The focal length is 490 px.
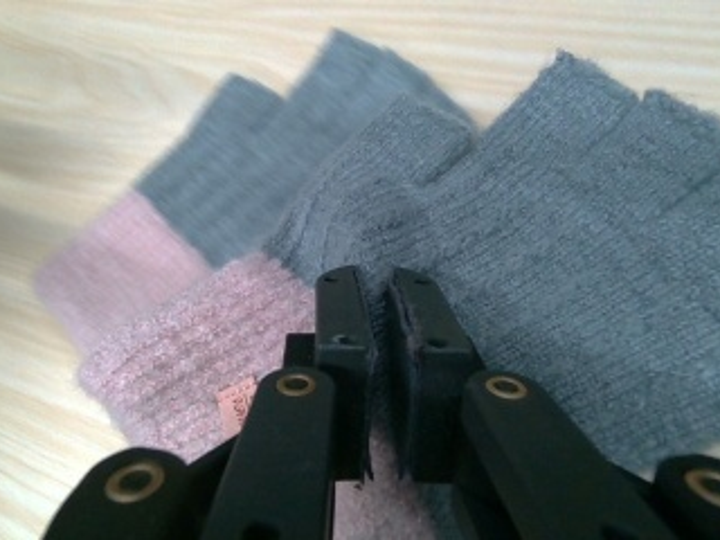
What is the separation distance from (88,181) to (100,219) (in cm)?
3.9

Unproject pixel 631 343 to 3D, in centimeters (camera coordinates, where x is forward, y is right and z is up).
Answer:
(13.8, 7.3, -2.0)

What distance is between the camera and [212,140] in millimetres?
188

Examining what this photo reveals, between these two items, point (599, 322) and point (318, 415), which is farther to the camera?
point (599, 322)

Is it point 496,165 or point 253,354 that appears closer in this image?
point 253,354

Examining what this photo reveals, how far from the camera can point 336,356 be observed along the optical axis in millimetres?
77

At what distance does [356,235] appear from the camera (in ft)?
0.514

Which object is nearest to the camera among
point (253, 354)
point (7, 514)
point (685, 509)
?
point (685, 509)

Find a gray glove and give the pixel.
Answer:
(523, 246)

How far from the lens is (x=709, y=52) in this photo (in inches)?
7.06

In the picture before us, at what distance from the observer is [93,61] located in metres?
0.227

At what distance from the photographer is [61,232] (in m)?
0.198

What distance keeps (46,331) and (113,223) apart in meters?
0.053

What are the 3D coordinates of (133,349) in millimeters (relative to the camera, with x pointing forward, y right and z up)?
(160, -77, -27)

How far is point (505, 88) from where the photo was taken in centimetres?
18.8

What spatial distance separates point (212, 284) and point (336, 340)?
0.094m

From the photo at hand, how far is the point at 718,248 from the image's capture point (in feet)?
0.469
